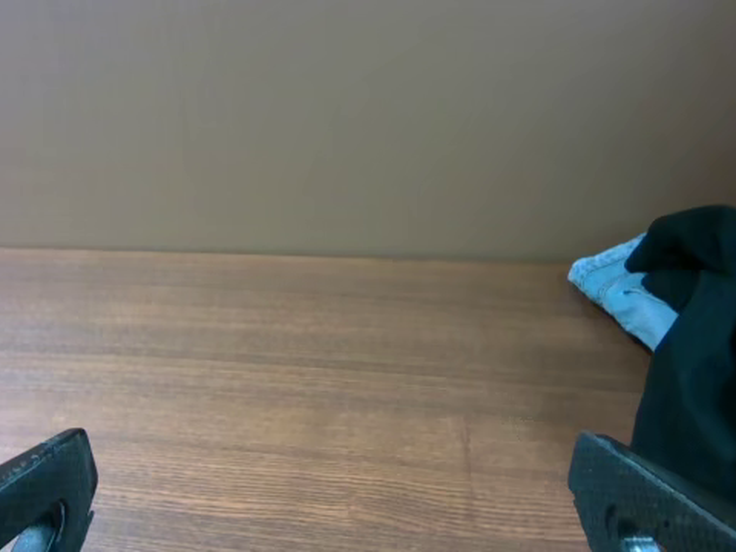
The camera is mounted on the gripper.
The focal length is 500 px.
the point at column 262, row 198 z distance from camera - 0.601 m.
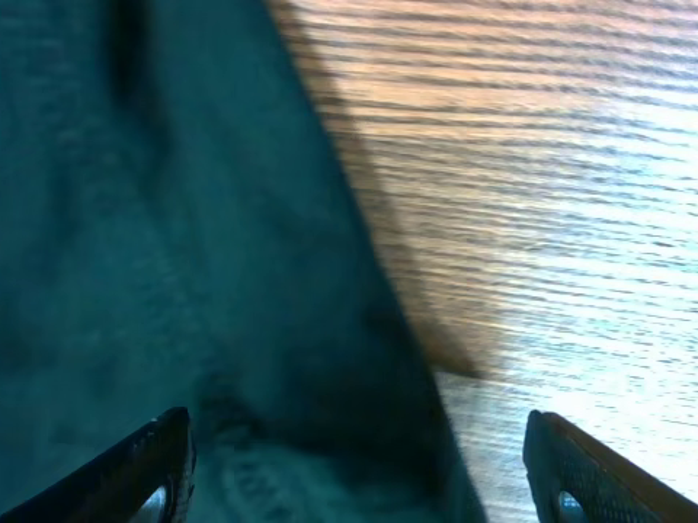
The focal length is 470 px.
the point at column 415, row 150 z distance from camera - 0.096 m.
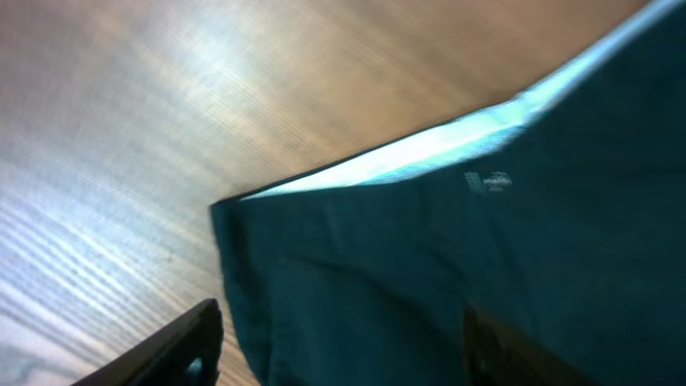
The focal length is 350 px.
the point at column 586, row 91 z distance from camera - 0.281 m.
